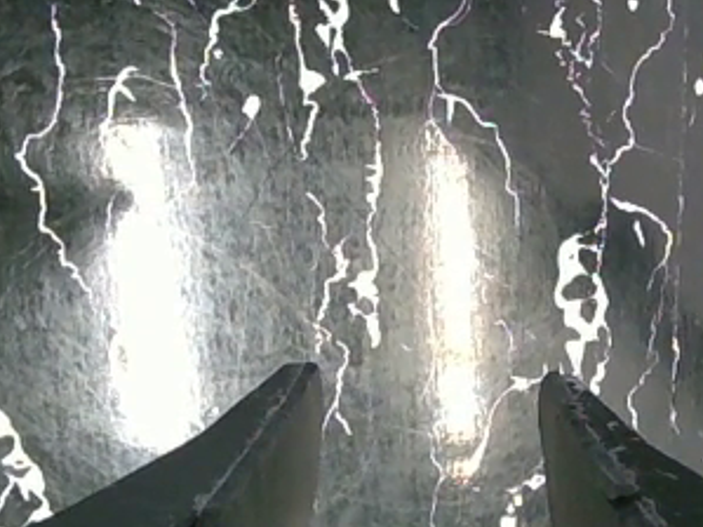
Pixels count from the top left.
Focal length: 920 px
the surface at (x=605, y=135) distance from viewpoint: 344 mm
the surface at (x=156, y=474) z-depth: 95 mm
more distant of the surface at (x=466, y=76) / the surface at (x=15, y=217): the surface at (x=466, y=76)
the surface at (x=492, y=231) camera depth: 329 mm
Euclidean the surface at (x=466, y=76)–the surface at (x=156, y=474): 243 mm
the surface at (x=473, y=351) observed depth: 335 mm
the surface at (x=591, y=354) distance from viewpoint: 360 mm
